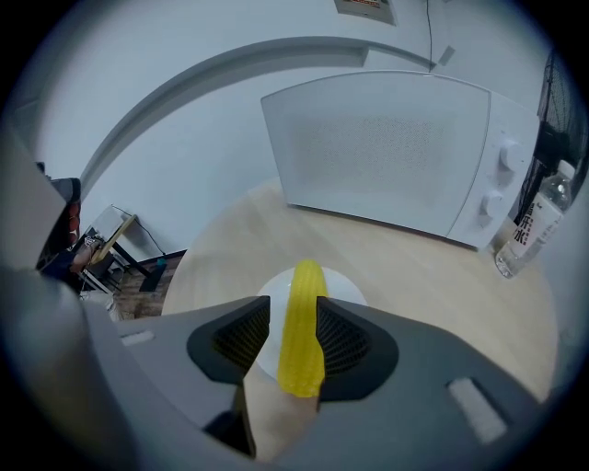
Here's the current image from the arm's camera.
1. How far does the camera sit from the spot at (289, 117)?
A) 20 cm
B) 5 cm
C) 10 cm
A)
2. how far away is the spot at (318, 232) from the camera in this shot
A) 11 cm
B) 7 cm
C) 28 cm
D) 18 cm
C)
3. What is the depth value of the spot at (189, 189)?
A) 102 cm
B) 216 cm
C) 23 cm
D) 48 cm
A)
4. Please tell me whether the spot at (384, 169) or the spot at (202, 249) is farther from the camera.
A) the spot at (202, 249)
B) the spot at (384, 169)
A)
5. What's the length of the vector from the spot at (384, 169) to the spot at (189, 189)?
A) 71 cm
B) 138 cm
B)
6. How far away from the viewer does the spot at (404, 246) sit?
A) 21 cm
B) 29 cm
A)
7. Between the spot at (289, 117) and the spot at (202, 249), how far is it?
A) 35 cm
B) 65 cm
A)
8. Report the depth value at the spot at (383, 188).
A) 36 cm
B) 20 cm
B)
